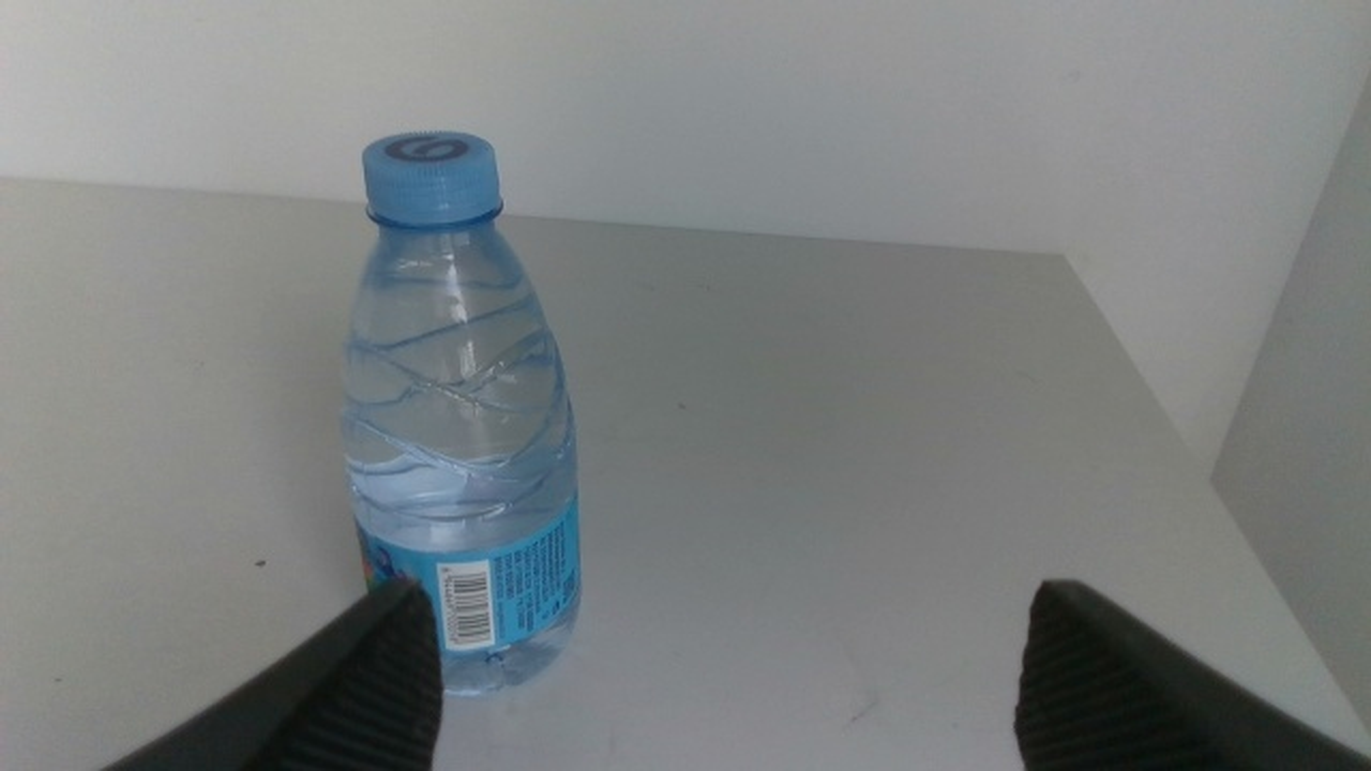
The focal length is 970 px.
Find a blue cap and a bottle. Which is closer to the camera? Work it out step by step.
Blue cap: at (431, 174), depth ≈ 21.7 cm
Bottle: at (459, 427), depth ≈ 24.6 cm
Depths: 21.7 < 24.6
Closer to the camera: blue cap
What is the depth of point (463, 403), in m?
0.24
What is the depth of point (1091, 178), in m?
0.61
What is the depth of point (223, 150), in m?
0.63
